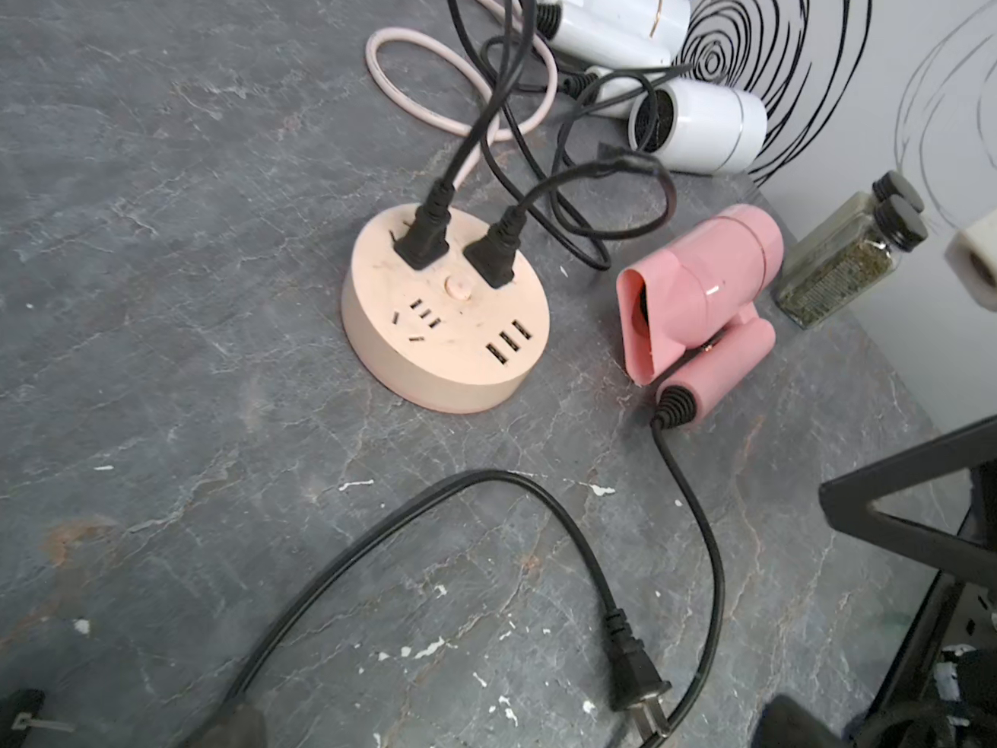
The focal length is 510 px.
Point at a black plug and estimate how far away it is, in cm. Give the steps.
Position in the image: (420, 244)
Opposite edges: (408, 264), (452, 200)
Size in the image = √((452 - 408)² + (264 - 200)²) = 78 px
Physical size ≈ 3.7 cm
Distance from the camera = focal length · physical size / size in the image = 510 · 3.7 / 78 = 24.2 cm
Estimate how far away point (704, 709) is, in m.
0.26
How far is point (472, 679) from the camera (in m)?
0.22
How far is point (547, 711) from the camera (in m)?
0.23
